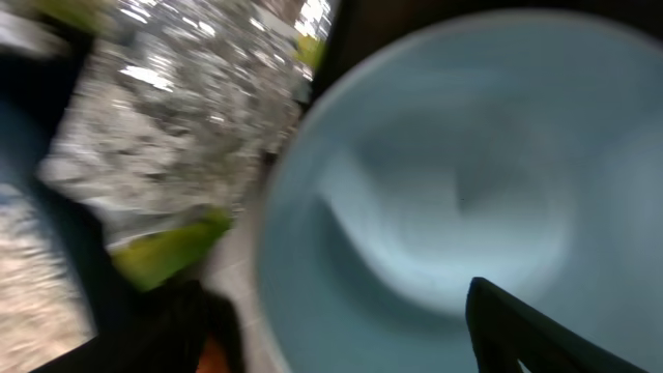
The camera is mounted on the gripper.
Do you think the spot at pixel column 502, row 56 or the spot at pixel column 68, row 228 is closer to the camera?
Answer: spot at pixel column 68, row 228
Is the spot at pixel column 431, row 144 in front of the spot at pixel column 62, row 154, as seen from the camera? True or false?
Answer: false
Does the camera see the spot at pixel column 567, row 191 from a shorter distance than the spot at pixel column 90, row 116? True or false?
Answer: false
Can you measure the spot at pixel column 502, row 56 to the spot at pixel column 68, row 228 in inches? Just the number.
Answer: 5.5
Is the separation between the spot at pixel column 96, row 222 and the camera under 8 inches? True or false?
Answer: true
